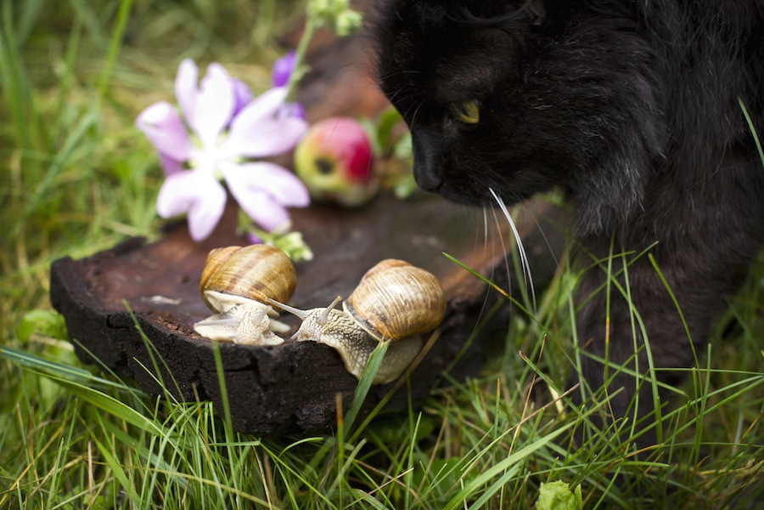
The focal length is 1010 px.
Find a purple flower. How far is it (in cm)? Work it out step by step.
Position in the image: (223, 151)
Edges: (176, 78), (281, 224)
Size in pixels = √((281 - 176)² + (224 - 78)²) = 180 px
Real size ≈ 9.0 cm
Distance from the camera = focal length · real size / size in pixels = 1010 · 9.0 / 180 = 50.5 cm
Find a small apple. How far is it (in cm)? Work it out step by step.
Position in the image: (337, 162)
Edges: (317, 122), (358, 206)
Size in pixels = √((358 - 317)² + (206 - 122)²) = 93 px
Real size ≈ 4.9 cm
Distance from the camera = focal length · real size / size in pixels = 1010 · 4.9 / 93 = 53.2 cm
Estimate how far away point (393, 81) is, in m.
0.43
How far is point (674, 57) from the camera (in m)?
0.40
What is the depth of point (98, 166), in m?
0.61
